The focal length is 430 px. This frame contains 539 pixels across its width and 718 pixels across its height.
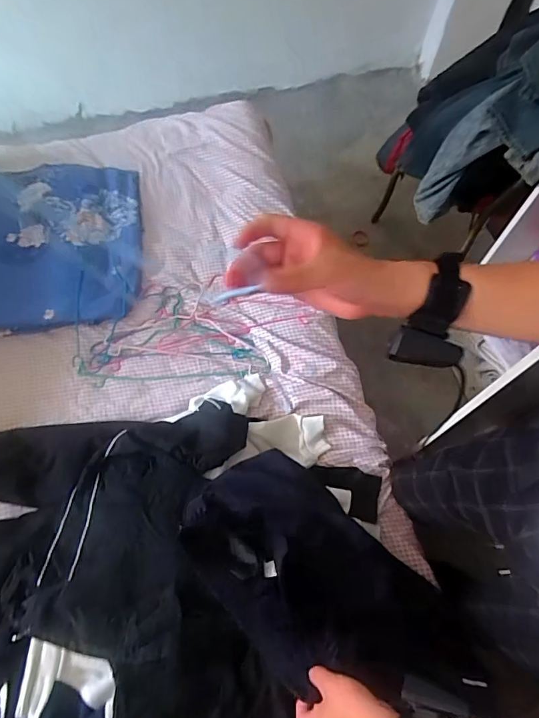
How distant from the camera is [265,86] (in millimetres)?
2159

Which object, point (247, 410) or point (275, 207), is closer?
point (247, 410)

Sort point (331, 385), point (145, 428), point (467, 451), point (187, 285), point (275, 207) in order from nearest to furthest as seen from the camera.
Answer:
1. point (467, 451)
2. point (145, 428)
3. point (331, 385)
4. point (187, 285)
5. point (275, 207)

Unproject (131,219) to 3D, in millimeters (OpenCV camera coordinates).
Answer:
(-375, -368, 1186)

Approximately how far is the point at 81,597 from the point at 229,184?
109.1 cm

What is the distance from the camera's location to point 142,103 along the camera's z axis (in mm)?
2034

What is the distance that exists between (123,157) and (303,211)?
0.746 meters

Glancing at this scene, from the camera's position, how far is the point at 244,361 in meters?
1.055

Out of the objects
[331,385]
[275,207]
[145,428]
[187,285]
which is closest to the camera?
[145,428]

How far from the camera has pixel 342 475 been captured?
0.900 m

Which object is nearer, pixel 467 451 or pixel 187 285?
pixel 467 451

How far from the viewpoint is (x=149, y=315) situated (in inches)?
43.10

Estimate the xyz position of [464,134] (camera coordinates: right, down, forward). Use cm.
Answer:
(49.5, -56.6, 115.4)

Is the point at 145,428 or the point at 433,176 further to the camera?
the point at 433,176

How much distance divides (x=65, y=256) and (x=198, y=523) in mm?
770

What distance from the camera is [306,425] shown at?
956mm

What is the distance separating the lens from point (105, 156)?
1.288 meters

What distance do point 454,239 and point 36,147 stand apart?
1.680 metres

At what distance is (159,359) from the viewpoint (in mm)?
1044

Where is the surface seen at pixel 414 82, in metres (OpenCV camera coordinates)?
(0.771, -1.468, 2.442)

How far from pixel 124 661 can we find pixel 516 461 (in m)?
0.675

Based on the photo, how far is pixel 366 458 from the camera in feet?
3.089

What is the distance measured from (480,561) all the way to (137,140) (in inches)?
54.57
